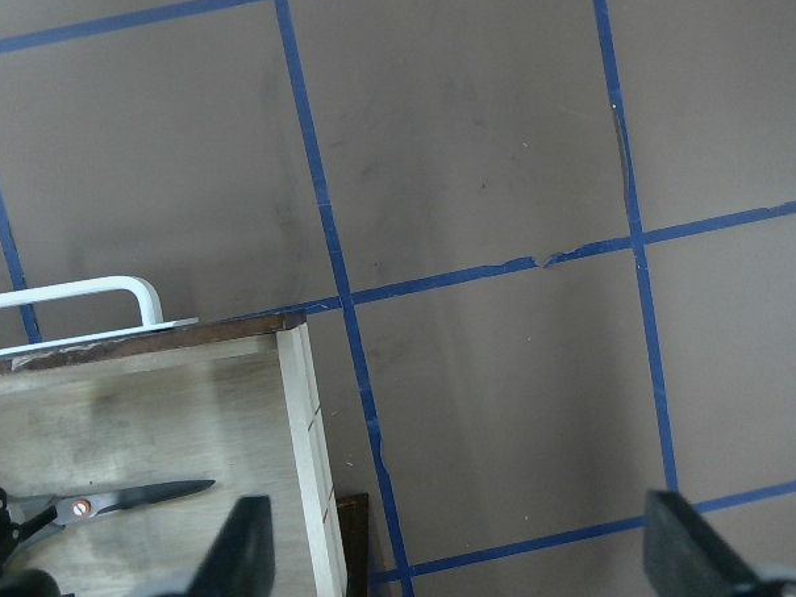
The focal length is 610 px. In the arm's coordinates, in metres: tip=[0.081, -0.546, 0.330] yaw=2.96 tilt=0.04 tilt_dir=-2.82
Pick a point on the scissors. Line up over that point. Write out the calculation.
Scissors: at (17, 521)
Going straight down, the gripper lands at: (409, 324)
Gap right in the picture: about -0.237 m
Gap up in the picture: about -0.094 m
Picture right, in the arm's axes = (cos(yaw), sin(yaw)) = (cos(2.96), sin(2.96)) = (-0.984, 0.181)
Picture up, in the arm's axes = (-sin(yaw), cos(yaw)) = (-0.181, -0.984)
Move = gap right * picture right + gap up * picture up = -0.237 * (-0.984, 0.181) + (-0.094) * (-0.181, -0.984) = (0.250, 0.050) m
New position = tip + move = (0.081, -0.546) + (0.250, 0.050) = (0.331, -0.496) m
Length of the move = sqrt(0.250^2 + 0.050^2) = 0.255 m
Lined up before the move (within 0.02 m)? 0.255 >= 0.02, so no
